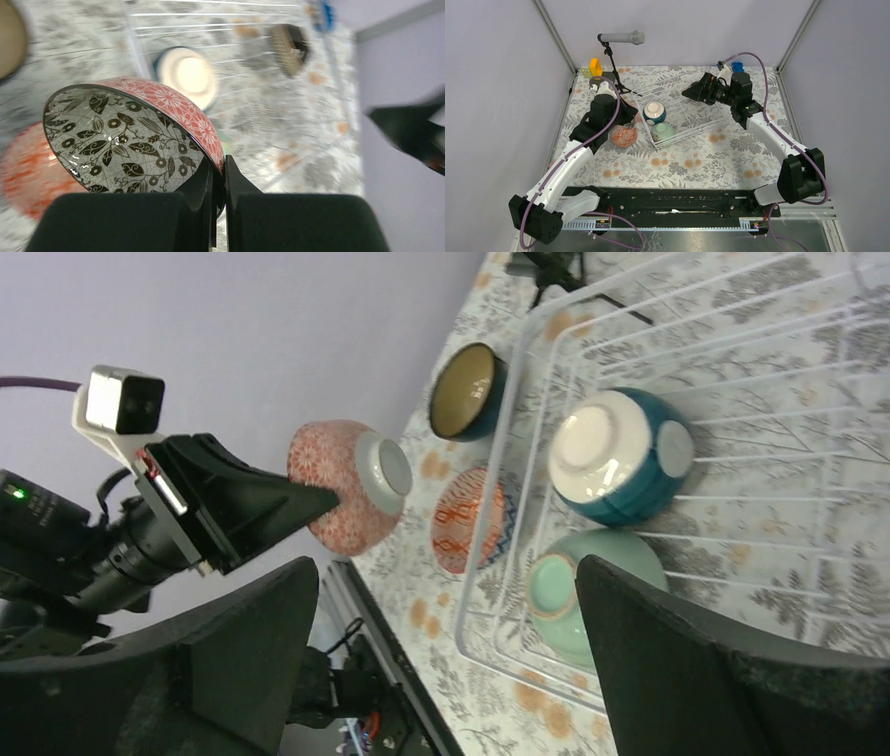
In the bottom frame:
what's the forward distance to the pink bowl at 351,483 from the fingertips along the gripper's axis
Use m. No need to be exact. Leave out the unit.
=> 0.14
